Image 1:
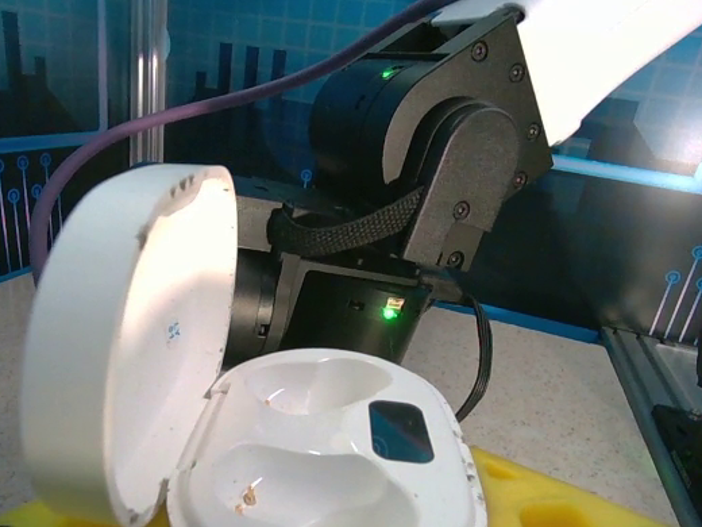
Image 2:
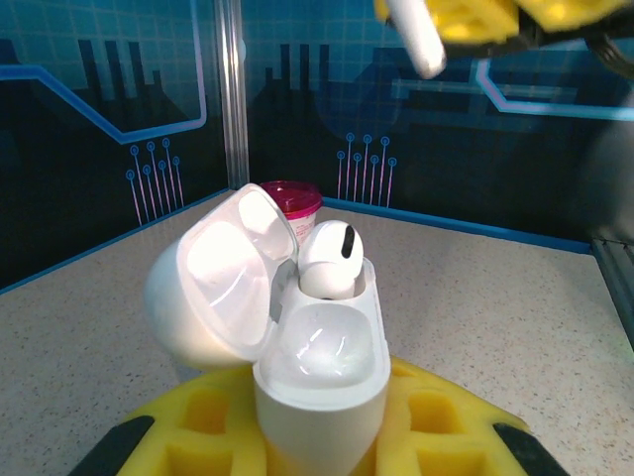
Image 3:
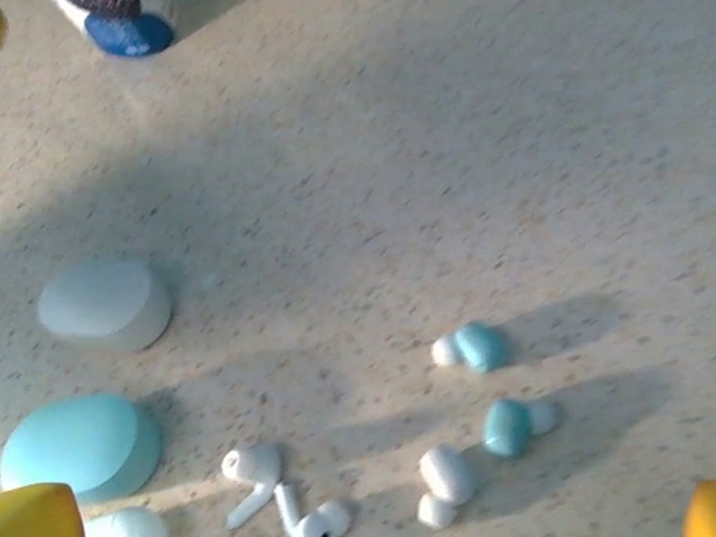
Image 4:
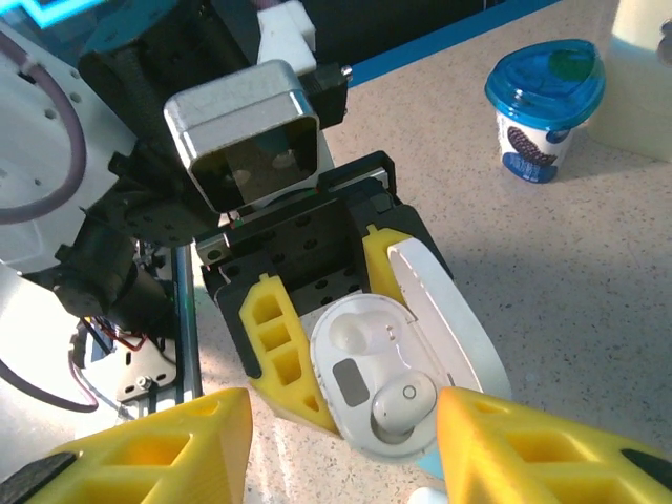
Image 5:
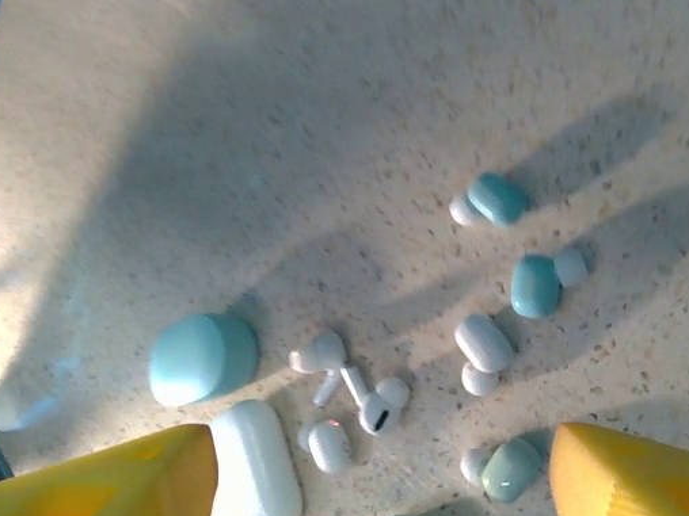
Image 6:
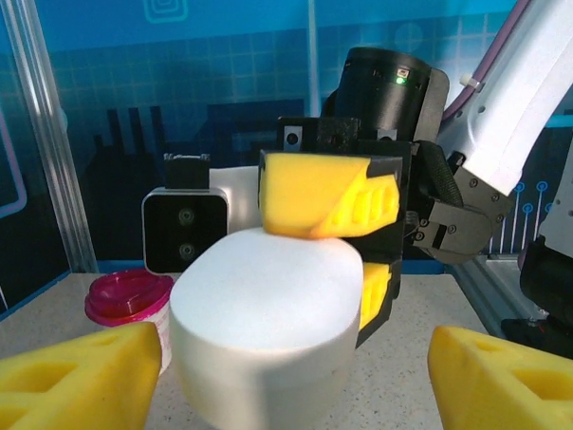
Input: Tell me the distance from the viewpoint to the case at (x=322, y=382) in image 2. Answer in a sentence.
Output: It's 2.2 inches away.
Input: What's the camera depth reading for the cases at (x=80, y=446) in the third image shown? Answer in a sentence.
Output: That's 9.1 inches.
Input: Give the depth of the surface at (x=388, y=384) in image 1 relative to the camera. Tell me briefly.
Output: Around 3.4 inches.
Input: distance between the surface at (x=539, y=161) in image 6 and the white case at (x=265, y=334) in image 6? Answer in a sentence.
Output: It's about 27.4 inches.
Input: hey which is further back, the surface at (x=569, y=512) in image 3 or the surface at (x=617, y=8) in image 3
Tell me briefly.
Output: The surface at (x=617, y=8) in image 3, I'd say.
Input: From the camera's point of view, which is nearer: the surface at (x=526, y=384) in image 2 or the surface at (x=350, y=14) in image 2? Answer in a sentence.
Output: The surface at (x=526, y=384) in image 2 is nearer the lens.
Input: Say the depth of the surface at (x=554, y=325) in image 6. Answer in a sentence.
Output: I'd estimate 14.2 inches.
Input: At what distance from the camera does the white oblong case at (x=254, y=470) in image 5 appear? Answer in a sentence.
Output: Its depth is about 8.9 inches.
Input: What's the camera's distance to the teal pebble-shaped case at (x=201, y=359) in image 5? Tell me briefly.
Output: Close to 9.7 inches.
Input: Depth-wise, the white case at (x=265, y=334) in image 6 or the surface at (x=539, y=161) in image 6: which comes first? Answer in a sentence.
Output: That's the white case at (x=265, y=334) in image 6.
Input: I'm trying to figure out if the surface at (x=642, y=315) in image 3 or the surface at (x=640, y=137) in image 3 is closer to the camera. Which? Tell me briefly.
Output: the surface at (x=642, y=315) in image 3
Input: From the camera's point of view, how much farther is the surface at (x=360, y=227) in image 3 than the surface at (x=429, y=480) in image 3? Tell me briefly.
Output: Around 3.3 inches deeper.
